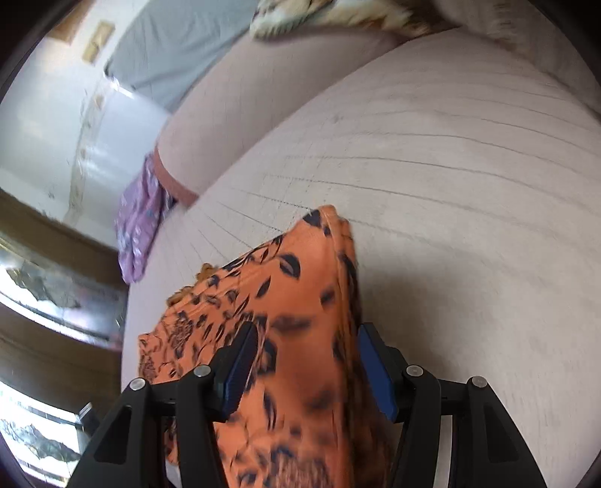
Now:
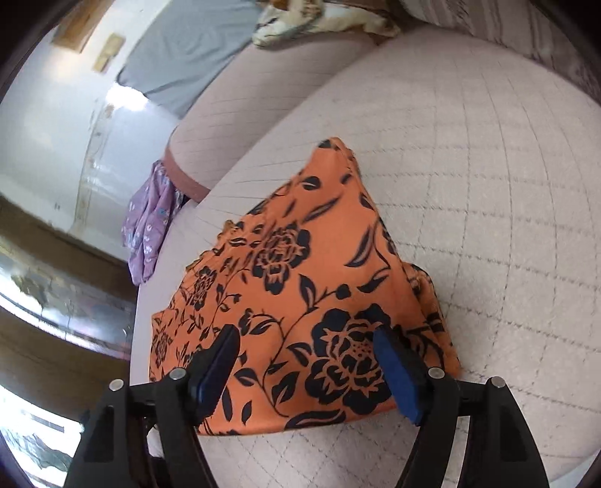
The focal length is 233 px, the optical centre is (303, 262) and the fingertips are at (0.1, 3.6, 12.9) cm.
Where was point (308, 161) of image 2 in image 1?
[290, 228]
